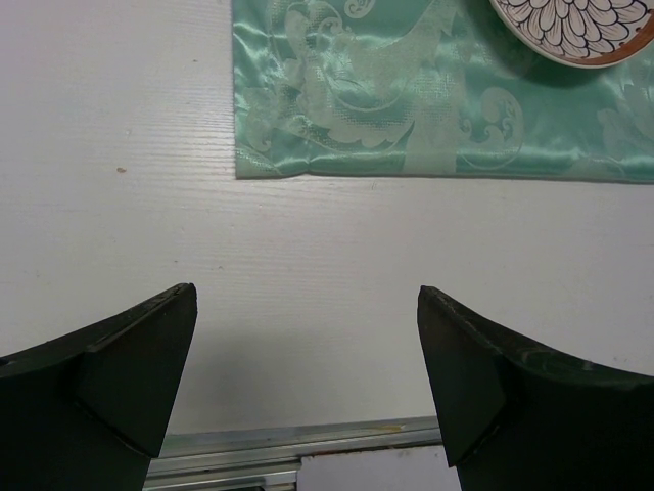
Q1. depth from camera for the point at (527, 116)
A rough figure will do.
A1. about 35 cm

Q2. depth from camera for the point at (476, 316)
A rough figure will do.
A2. about 11 cm

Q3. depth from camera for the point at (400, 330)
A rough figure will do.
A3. about 35 cm

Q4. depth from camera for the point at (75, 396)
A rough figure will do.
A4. about 8 cm

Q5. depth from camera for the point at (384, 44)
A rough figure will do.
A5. about 33 cm

